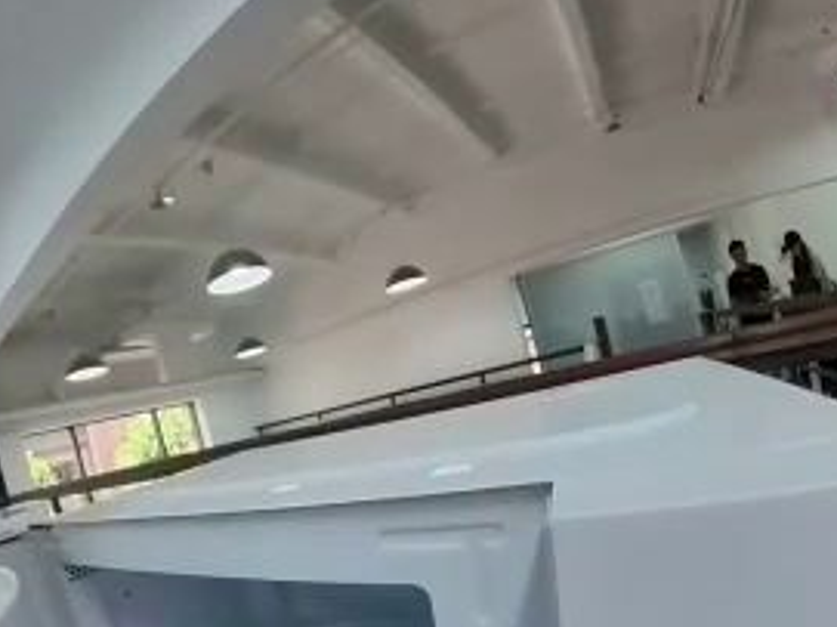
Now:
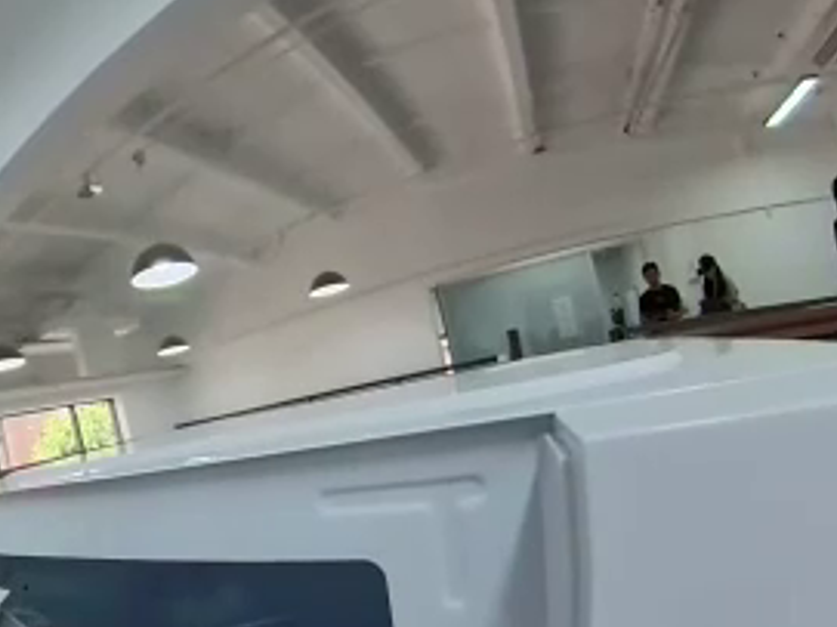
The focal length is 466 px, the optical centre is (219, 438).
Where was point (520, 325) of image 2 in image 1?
[606, 312]
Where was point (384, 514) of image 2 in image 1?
[428, 550]
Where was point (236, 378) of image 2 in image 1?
[314, 378]
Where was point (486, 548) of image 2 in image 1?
[505, 579]
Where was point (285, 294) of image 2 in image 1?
[362, 291]
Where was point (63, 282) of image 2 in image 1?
[141, 290]
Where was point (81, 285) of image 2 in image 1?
[159, 292]
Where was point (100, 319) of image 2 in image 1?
[178, 325]
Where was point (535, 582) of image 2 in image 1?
[545, 608]
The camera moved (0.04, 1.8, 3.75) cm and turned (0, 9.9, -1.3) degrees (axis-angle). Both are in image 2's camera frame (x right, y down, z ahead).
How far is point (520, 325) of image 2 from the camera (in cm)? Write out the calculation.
Same point in image 1: (606, 312)
Lens distortion: too large to triangulate
Estimated depth ≈ 420.1 cm
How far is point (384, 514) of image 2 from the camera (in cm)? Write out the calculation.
Same point in image 1: (428, 550)
Lens distortion: too large to triangulate
Estimated depth ≈ 10.7 cm
